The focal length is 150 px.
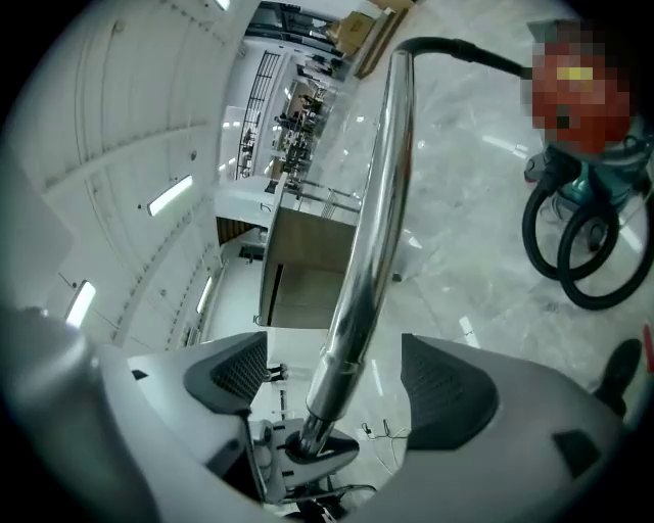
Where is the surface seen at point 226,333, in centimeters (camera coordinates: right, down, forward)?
(-325.1, 230.4, 422.5)

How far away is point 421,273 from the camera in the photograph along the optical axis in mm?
741

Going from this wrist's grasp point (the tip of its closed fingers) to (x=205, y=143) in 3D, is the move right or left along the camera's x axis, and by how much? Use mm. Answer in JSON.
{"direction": "left", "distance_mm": 2634}

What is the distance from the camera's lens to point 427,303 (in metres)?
0.673

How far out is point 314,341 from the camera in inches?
81.22

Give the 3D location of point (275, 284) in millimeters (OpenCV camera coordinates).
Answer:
(-267, 116, 767)

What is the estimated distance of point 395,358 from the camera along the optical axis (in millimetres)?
775

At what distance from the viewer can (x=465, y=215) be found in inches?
21.34

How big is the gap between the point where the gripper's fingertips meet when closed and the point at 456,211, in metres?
0.825

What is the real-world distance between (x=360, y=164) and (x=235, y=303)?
18.466ft

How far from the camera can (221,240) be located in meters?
4.954

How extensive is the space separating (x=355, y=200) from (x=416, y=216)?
2.893 feet

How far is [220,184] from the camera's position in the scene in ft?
10.636

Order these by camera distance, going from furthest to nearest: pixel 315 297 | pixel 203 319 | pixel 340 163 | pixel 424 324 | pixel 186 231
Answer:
pixel 203 319
pixel 186 231
pixel 340 163
pixel 315 297
pixel 424 324

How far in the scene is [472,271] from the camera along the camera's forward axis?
1.620 feet

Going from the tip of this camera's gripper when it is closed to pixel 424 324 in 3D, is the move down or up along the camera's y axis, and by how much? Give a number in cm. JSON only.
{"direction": "down", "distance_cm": 25.5}

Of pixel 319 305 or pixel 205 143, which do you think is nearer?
pixel 319 305

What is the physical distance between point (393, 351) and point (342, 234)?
2.543 feet

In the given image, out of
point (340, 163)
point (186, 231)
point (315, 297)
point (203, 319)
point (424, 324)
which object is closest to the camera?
point (424, 324)

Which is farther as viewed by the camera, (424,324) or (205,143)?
(205,143)

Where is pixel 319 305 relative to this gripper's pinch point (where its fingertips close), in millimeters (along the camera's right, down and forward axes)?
(-48, 242, 911)

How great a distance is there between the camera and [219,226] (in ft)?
15.088

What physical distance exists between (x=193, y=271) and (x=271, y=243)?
14.534 ft

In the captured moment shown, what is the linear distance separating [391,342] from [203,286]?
511.1 cm

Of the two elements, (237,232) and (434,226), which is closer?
(434,226)

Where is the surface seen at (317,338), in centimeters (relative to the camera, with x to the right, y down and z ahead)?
(-14.0, 104.6, 198.9)

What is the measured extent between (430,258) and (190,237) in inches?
178.05
